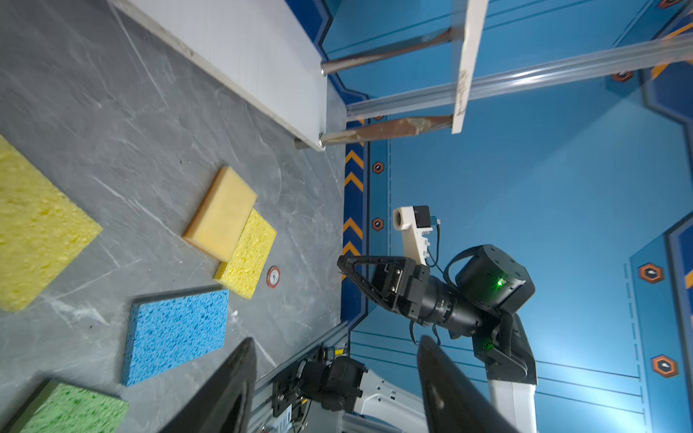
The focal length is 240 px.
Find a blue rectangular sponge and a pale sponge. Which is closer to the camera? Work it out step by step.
Blue rectangular sponge: pixel (176, 329), depth ≈ 29.1 cm
Pale sponge: pixel (215, 229), depth ≈ 33.5 cm
Compare the depths: 29.1 < 33.5
Answer: blue rectangular sponge
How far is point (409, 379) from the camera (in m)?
0.759
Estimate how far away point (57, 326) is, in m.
0.210
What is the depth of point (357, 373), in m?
0.509
